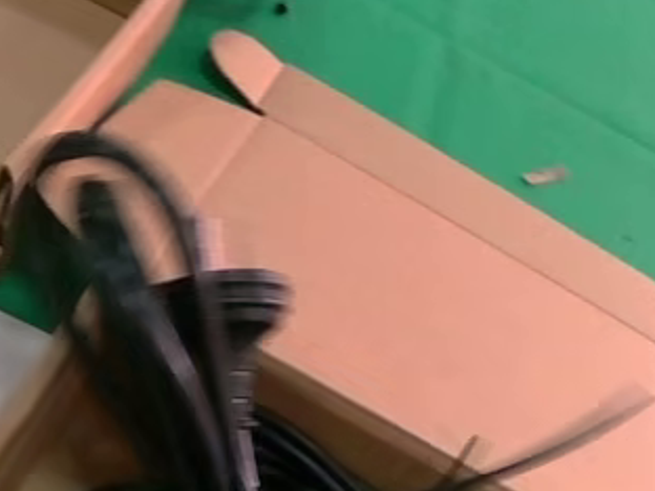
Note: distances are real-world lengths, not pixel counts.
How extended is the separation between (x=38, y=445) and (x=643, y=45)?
21.27 inches

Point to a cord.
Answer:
(168,353)

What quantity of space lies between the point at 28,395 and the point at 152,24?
17.6 cm

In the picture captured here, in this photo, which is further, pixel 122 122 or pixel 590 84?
pixel 590 84

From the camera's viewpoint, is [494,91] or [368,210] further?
[494,91]

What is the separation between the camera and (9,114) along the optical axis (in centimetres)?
33.1

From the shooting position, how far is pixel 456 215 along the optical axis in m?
0.411

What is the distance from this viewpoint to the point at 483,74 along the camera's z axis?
1.669 ft

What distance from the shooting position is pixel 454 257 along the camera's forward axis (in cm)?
37.6

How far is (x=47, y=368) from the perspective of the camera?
21.3 cm

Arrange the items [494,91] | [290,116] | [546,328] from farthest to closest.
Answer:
[494,91]
[290,116]
[546,328]

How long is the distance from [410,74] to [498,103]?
0.059m

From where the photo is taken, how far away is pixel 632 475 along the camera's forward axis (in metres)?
0.305

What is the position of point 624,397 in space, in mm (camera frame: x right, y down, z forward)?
(125, 65, 351)

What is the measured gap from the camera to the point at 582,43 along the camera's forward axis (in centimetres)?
58.5

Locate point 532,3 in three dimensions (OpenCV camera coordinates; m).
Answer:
(0.139, -0.165, 0.589)

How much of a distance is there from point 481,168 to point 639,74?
0.209m

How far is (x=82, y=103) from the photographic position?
28.0 cm
